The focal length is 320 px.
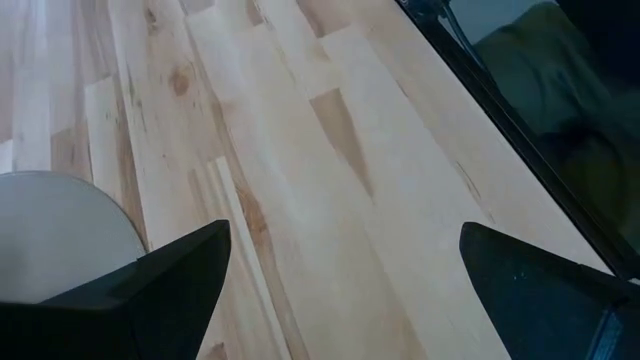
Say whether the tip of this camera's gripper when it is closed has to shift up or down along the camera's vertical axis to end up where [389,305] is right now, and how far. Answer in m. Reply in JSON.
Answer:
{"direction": "down", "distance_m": 0.069}

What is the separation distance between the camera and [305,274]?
252 millimetres

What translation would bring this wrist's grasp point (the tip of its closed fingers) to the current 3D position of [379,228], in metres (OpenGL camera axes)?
(0.035, -0.017, -0.148)

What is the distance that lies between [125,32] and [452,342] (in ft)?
1.573

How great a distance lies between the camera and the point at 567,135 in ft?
1.627

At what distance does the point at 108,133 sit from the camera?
0.337m

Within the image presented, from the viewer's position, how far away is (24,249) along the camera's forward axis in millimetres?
297

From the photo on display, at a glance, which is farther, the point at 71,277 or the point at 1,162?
the point at 1,162

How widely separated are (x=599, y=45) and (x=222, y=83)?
1.944ft

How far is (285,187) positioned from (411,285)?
5.09 inches

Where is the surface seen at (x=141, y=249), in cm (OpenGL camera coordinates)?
(-15.7, -5.7, -27.9)

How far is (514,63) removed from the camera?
1.709 ft

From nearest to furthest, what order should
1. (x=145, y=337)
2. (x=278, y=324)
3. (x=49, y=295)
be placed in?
1. (x=145, y=337)
2. (x=278, y=324)
3. (x=49, y=295)

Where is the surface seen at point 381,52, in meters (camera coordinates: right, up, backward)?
(0.059, 0.132, -0.324)

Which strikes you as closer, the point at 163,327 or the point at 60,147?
the point at 163,327

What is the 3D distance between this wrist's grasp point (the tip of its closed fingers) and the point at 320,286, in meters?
0.150

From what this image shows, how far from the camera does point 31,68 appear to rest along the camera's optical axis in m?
0.398

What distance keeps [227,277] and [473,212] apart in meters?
0.201

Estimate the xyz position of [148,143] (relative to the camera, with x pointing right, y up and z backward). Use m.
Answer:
(-0.175, 0.040, -0.324)

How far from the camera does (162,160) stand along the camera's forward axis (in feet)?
1.027

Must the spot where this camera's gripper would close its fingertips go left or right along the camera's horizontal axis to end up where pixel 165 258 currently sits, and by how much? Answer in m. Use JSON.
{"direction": "left", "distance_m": 0.047}

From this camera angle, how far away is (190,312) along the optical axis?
0.080m

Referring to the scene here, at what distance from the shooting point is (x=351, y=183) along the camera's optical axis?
0.904 ft

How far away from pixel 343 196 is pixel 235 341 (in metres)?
0.139

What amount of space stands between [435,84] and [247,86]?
0.185 meters

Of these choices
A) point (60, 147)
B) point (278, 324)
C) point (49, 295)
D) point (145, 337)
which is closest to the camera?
point (145, 337)

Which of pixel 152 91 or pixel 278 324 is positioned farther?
pixel 152 91
